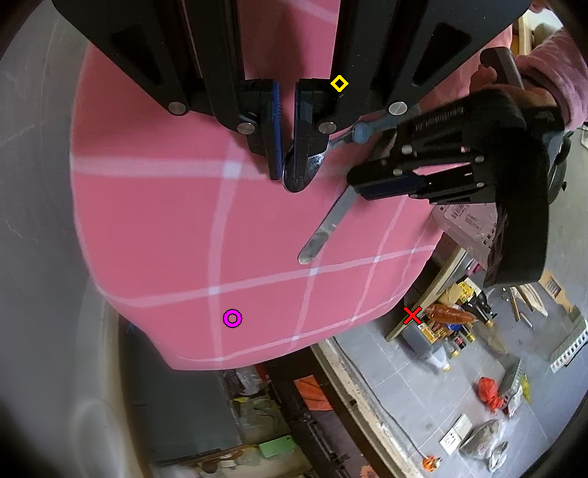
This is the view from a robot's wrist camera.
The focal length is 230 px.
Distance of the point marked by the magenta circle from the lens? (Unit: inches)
8 in.

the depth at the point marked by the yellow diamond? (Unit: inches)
2 in.

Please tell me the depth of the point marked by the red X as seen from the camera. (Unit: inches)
25 in.

